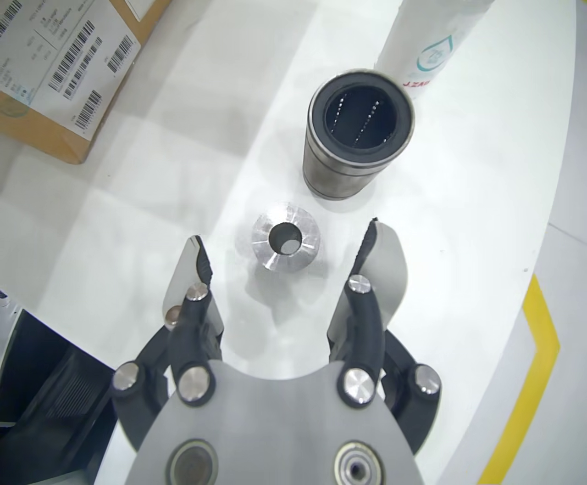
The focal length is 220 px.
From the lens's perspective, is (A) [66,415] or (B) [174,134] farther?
(A) [66,415]

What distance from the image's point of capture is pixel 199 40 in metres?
0.188

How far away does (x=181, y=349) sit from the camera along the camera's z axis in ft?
0.229

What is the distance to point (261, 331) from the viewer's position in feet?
0.543

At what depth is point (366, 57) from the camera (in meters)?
0.176

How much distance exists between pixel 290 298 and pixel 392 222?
97 millimetres

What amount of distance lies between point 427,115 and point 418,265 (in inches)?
4.74

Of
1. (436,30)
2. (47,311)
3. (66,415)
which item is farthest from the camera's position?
(66,415)

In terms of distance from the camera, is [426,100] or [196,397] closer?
[196,397]

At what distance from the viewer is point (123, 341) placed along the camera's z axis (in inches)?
6.74

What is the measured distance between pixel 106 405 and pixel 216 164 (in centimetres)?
63.1

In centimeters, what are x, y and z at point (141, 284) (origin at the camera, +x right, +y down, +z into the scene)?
(-11.5, 4.2, 17.4)

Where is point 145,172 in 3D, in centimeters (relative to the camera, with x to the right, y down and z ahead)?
(-11.7, -5.0, 18.2)

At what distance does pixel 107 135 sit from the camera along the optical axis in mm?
187

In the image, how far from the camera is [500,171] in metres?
0.161

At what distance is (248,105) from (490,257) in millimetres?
227

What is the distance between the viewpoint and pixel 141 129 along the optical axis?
18.5cm

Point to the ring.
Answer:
(261, 239)
